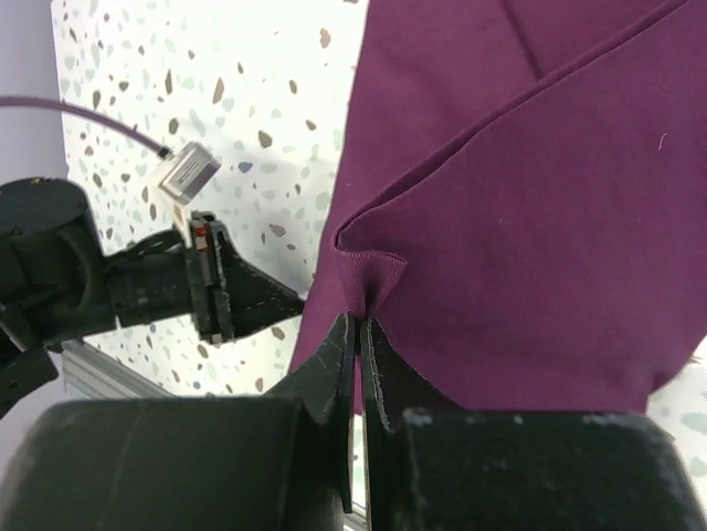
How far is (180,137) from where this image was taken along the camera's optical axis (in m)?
0.476

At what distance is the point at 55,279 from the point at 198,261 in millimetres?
91

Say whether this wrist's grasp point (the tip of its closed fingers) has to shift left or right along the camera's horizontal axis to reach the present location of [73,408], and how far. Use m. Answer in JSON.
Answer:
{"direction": "left", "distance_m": 0.021}

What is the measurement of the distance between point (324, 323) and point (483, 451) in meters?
0.354

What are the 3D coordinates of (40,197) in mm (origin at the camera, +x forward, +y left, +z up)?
(266, 200, 46)

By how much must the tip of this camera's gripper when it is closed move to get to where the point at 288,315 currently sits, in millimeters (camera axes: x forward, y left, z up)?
(253, 66, -22)

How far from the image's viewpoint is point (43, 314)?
0.941 ft

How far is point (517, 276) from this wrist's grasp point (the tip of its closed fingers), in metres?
0.158

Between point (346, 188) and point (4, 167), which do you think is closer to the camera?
point (346, 188)

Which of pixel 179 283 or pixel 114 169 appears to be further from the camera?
pixel 114 169

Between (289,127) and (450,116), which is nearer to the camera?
(450,116)

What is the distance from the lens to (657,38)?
9.61 inches

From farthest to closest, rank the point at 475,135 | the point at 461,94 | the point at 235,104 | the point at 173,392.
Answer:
the point at 173,392
the point at 235,104
the point at 461,94
the point at 475,135

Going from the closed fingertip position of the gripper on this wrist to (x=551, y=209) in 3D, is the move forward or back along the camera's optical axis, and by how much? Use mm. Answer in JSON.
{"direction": "forward", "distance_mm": 119}

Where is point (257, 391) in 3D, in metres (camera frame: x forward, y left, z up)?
(0.517, 0.124, -0.141)

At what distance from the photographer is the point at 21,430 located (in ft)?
2.315

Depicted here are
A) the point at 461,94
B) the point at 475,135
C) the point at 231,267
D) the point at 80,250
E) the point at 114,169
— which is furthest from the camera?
the point at 114,169

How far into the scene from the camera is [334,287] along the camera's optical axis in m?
0.370

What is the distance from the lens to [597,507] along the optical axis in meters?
0.029

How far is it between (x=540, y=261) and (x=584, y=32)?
147 mm

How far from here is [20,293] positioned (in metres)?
0.268

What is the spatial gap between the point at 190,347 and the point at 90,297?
276mm

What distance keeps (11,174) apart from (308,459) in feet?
2.364

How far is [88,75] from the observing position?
1.730 ft

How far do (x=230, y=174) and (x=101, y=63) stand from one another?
9.20 inches

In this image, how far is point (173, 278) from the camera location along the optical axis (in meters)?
0.332

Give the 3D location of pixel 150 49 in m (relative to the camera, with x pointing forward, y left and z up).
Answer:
(0.466, 0.230, 0.242)
